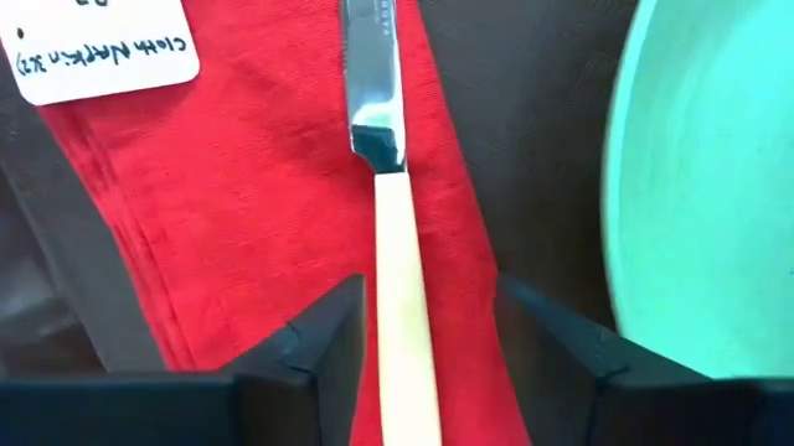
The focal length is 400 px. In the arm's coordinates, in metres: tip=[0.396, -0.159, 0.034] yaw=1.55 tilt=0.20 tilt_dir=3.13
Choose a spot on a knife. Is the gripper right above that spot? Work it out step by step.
Knife: at (396, 248)
Spot straight below the gripper: (431, 275)
Gap right in the image ≈ -0.011 m
Gap up in the image ≈ 0.010 m
Image right, in the arm's axes = (cos(yaw), sin(yaw)) = (cos(1.55), sin(1.55)) = (0.021, 1.000)
Image up, in the arm's axes = (-sin(yaw), cos(yaw)) = (-1.000, 0.021)
Move = gap right × image right + gap up × image up = -0.011 × (0.021, 1.000) + 0.010 × (-1.000, 0.021) = (-0.010, -0.011) m
New position = tip + move = (0.396, -0.159) + (-0.010, -0.011) = (0.386, -0.170) m
Length of the move = √((-0.010)² + (-0.011)²) = 0.015 m
Lined up (within 0.02 m)? 0.015 < 0.02, so yes
